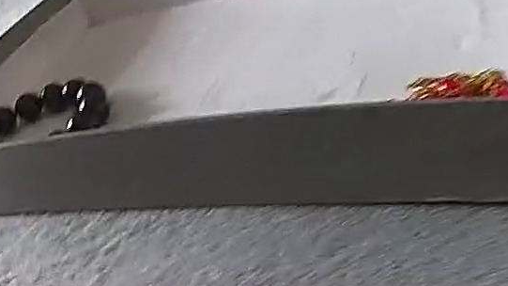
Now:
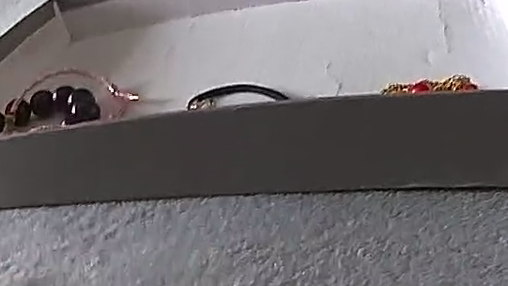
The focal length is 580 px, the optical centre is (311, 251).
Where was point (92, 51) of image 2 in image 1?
[110, 37]
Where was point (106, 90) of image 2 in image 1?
[119, 83]
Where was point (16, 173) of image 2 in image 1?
[16, 181]
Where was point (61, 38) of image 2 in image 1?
[79, 23]
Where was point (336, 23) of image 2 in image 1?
[363, 5]
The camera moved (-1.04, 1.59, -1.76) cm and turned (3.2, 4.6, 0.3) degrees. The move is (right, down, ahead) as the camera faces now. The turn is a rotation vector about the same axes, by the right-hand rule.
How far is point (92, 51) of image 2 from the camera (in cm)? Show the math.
Same point in image 1: (110, 37)
Lens distortion: too large to triangulate
Estimated depth ≈ 33.9 cm
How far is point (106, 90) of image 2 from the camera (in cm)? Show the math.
Same point in image 1: (119, 83)
Lens distortion: too large to triangulate
Estimated depth ≈ 28.8 cm
